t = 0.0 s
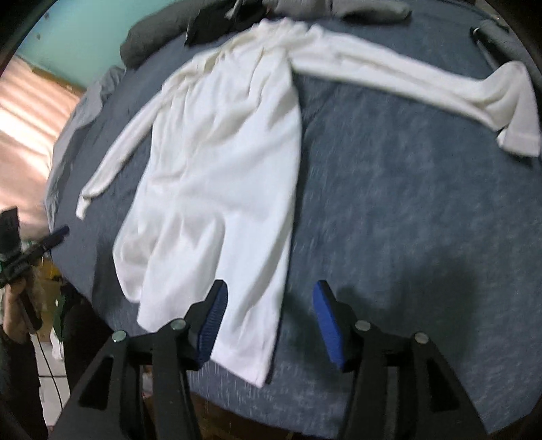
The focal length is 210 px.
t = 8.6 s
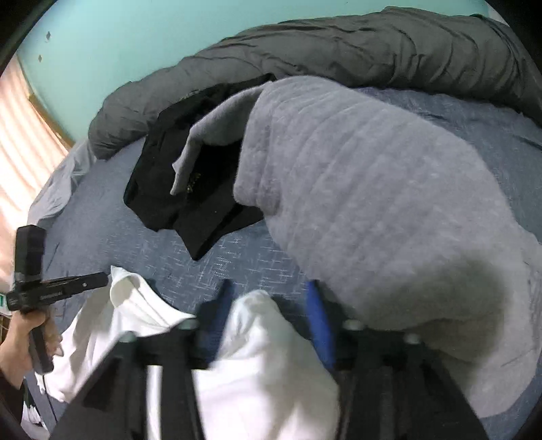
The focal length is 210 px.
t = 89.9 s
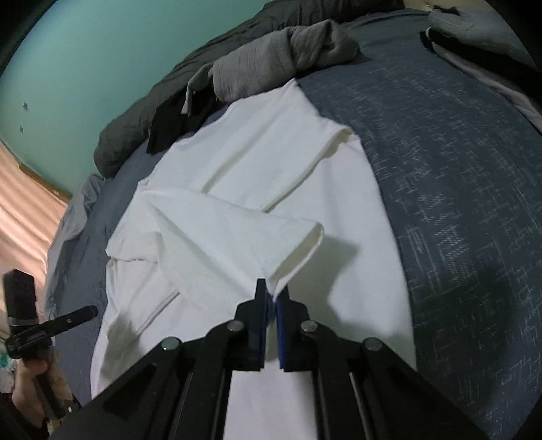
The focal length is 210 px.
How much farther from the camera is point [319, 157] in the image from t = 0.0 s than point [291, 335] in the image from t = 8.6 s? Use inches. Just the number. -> 1.7
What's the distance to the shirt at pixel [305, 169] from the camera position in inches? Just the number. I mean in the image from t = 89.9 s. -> 7.8
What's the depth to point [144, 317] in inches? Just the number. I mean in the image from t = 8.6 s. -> 8.2
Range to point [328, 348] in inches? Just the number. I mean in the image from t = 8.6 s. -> 3.0
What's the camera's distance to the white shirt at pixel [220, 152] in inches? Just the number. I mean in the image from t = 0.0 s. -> 10.2
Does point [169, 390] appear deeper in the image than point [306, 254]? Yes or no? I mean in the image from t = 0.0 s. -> no
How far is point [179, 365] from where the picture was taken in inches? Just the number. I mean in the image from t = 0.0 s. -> 2.2
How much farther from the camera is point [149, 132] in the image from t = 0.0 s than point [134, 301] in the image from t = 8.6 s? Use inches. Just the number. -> 6.7
